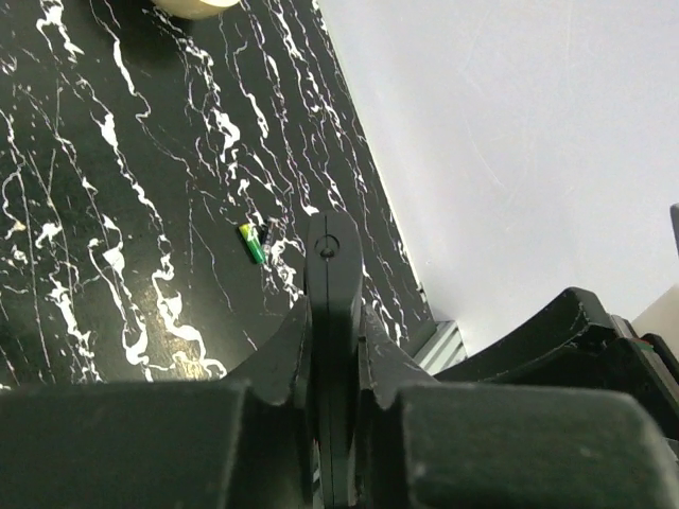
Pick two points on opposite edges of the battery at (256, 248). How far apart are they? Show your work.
Real size ≈ 4.4 cm
Opposite edges: (244, 224), (263, 262)
Size in the image = √((263 − 244)² + (262 − 224)²) = 42 px
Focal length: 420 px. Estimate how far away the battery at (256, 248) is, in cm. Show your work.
Depth = focal length × real size ÷ size in the image = 420 × 4.4 ÷ 42 = 44.0 cm
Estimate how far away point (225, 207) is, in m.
0.419
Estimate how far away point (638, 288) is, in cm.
56.6
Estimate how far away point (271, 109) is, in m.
0.496
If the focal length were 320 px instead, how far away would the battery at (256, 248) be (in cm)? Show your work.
Depth = focal length × real size ÷ size in the image = 320 × 4.4 ÷ 42 = 33.5 cm
